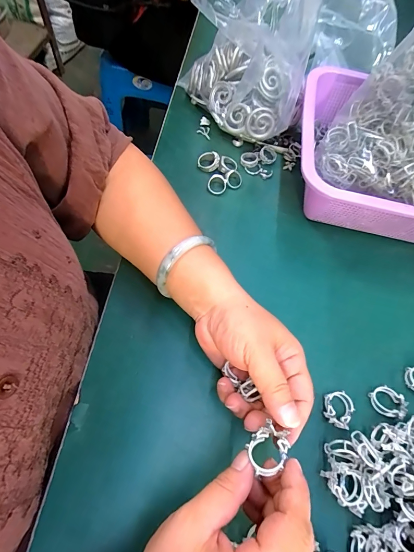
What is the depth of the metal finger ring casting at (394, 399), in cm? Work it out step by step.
Edge pixels: (368, 393), (407, 414)
True span ≈ 4.2 cm
Span in pixels = √((407 − 368)² + (414 − 393)²) = 44 px
Focal length ≈ 310 px
Depth = focal length × true span ÷ span in pixels = 310 × 4.2 ÷ 44 = 29.6 cm
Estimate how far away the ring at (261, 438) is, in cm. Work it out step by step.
Edge pixels: (267, 419), (267, 478)
True span ≈ 3.9 cm
Span in pixels = 478 − 419 = 59 px
Depth = focal length × true span ÷ span in pixels = 310 × 3.9 ÷ 59 = 20.5 cm
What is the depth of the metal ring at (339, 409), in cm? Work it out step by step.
Edge pixels: (338, 391), (338, 428)
True span ≈ 3.5 cm
Span in pixels = 428 − 391 = 37 px
Depth = focal length × true span ÷ span in pixels = 310 × 3.5 ÷ 37 = 29.3 cm
